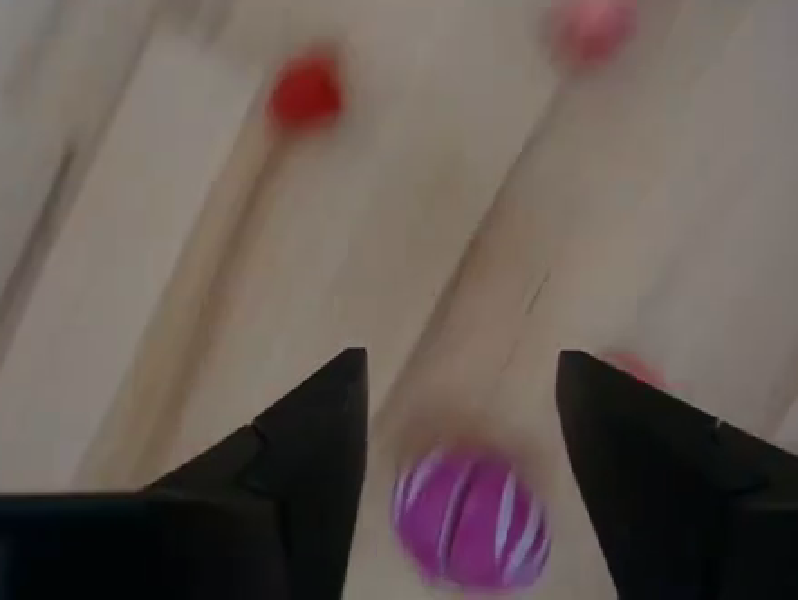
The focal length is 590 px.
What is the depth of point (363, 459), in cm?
10.0
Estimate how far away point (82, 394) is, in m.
0.225
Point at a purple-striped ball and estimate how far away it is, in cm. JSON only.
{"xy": [468, 510], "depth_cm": 18.9}
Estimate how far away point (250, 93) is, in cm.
20.9
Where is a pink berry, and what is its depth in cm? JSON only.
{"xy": [593, 20], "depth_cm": 19.7}
